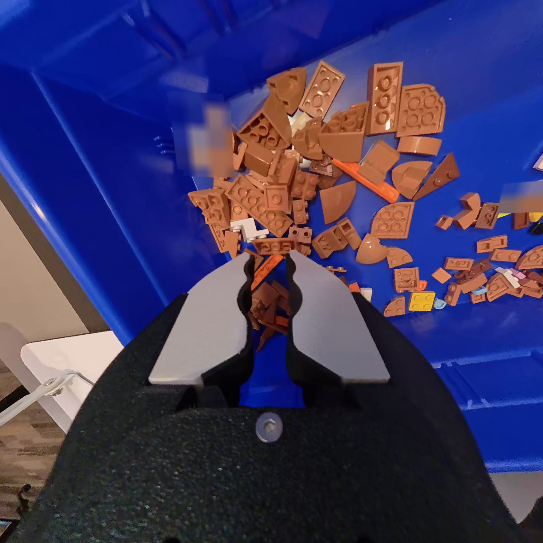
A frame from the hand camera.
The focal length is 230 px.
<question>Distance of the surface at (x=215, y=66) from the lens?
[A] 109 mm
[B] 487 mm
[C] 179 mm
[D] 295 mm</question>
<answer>[A] 109 mm</answer>
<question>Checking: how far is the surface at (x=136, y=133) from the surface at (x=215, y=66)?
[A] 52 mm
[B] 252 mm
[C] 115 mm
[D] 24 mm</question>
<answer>[A] 52 mm</answer>
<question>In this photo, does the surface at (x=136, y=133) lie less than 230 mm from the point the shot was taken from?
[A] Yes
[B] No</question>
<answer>[A] Yes</answer>
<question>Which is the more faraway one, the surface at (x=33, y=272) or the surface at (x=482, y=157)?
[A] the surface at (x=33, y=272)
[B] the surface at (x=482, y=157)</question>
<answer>[A] the surface at (x=33, y=272)</answer>
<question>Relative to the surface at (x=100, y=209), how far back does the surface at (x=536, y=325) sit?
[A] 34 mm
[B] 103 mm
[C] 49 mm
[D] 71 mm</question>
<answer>[C] 49 mm</answer>
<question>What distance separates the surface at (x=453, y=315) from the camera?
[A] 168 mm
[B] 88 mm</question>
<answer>[A] 168 mm</answer>
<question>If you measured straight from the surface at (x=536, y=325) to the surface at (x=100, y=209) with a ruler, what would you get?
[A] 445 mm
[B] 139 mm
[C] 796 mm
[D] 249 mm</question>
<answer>[D] 249 mm</answer>
